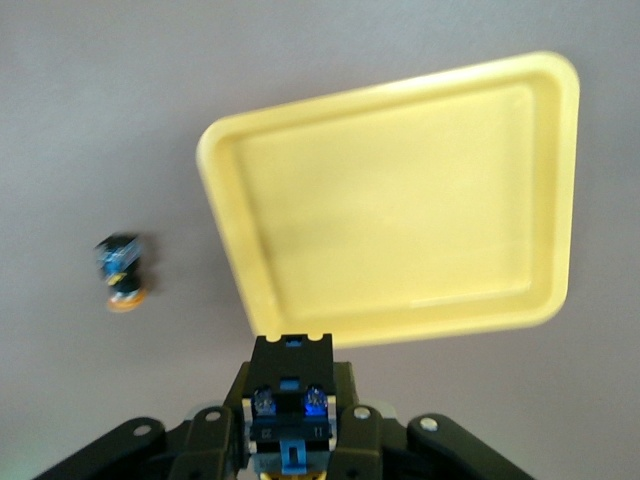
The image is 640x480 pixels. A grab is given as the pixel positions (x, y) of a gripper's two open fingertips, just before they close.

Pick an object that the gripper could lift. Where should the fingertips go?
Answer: [[95, 241], [154, 293]]

